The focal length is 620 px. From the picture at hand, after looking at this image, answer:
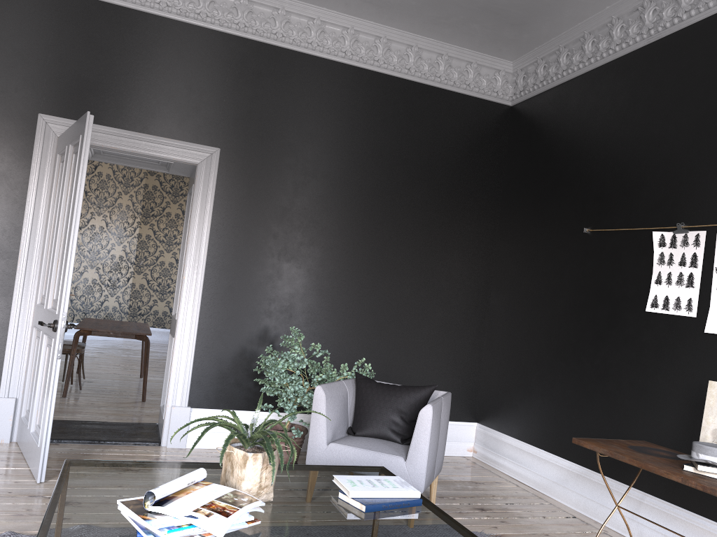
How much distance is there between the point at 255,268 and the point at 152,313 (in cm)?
911

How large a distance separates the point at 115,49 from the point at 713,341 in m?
4.84

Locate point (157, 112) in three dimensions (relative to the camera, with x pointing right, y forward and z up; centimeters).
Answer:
(-165, 511, 138)

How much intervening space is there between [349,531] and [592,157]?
3.95 m

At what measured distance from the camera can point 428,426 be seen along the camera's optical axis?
3755 millimetres

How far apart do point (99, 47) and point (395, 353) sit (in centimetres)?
363

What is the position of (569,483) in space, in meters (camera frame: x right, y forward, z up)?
(1.63, 4.79, -1.57)

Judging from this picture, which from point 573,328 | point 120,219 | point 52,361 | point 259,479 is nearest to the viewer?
point 259,479

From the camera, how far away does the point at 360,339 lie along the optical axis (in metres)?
5.72

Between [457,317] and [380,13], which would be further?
[457,317]

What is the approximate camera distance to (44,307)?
4400 millimetres

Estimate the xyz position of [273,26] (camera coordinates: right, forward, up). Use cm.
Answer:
(-74, 538, 220)

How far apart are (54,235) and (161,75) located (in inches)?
64.3

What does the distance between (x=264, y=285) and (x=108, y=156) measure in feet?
5.96

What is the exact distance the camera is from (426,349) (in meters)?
5.95

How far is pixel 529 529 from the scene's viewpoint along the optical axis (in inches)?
162

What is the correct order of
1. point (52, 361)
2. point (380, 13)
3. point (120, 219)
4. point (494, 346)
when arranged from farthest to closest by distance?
point (120, 219) > point (494, 346) > point (380, 13) > point (52, 361)

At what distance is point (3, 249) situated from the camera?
4727 mm

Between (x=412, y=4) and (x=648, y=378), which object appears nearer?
(x=648, y=378)

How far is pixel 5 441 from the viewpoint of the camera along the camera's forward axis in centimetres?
469

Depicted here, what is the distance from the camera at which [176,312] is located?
5728 millimetres

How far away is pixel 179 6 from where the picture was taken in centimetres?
511
